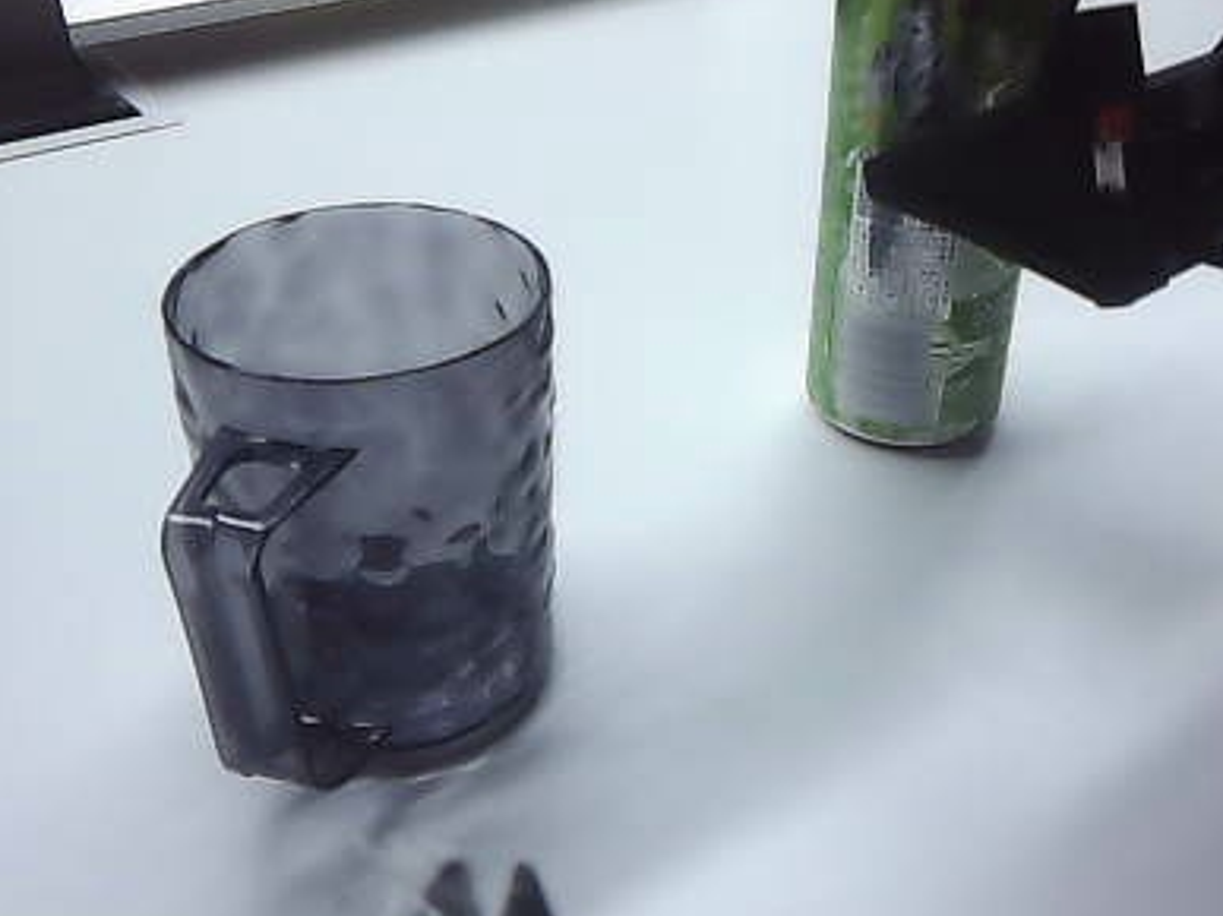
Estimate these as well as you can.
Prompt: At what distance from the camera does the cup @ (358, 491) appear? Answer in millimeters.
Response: 256

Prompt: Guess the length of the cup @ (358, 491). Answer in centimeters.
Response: 11.8

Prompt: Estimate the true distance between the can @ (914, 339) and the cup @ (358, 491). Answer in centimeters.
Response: 17.9

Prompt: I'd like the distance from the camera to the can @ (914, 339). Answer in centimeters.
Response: 38.0

